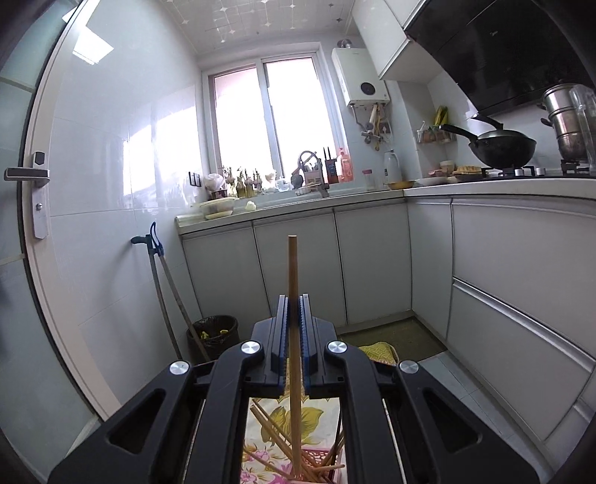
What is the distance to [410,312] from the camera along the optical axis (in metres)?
1.215

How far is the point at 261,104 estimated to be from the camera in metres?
1.658

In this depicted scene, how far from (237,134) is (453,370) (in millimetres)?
2130

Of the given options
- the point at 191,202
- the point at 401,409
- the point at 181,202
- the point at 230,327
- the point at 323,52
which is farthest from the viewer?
the point at 323,52

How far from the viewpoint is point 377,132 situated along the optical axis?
1498 mm

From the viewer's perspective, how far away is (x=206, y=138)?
65.60 inches

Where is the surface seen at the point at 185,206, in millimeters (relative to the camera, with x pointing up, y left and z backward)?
(236, 638, -1231)

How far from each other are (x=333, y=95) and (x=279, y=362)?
196.3cm

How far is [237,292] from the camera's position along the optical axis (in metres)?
1.167

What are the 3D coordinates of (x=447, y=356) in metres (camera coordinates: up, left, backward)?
(-0.527, -0.735, -0.826)

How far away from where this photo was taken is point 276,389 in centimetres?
6.5

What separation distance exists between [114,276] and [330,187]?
4.690 ft

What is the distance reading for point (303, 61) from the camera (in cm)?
158.7

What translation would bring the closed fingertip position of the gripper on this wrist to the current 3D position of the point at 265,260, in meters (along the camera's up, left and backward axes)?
(-0.036, 0.143, -1.011)

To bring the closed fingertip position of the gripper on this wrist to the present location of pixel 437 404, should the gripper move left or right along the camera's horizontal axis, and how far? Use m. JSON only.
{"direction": "right", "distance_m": 0.044}

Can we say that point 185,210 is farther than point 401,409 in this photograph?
Yes

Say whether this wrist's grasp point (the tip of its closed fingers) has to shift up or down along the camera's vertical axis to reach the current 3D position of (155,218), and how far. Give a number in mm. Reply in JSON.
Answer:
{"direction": "up", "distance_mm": 162}

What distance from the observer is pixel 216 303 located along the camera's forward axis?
117.7 centimetres

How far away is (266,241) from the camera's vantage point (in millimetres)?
1125

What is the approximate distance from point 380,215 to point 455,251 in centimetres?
45.6

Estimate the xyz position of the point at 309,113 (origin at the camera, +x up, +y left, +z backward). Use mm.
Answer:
(1088, -127, -1661)

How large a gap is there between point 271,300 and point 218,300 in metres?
0.288

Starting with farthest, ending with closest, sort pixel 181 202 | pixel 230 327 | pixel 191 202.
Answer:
pixel 191 202
pixel 181 202
pixel 230 327

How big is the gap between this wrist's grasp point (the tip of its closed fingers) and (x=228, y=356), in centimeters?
6.3

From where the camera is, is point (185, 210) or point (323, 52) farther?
point (323, 52)

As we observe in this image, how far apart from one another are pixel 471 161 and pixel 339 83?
1.144m

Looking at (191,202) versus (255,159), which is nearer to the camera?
(191,202)
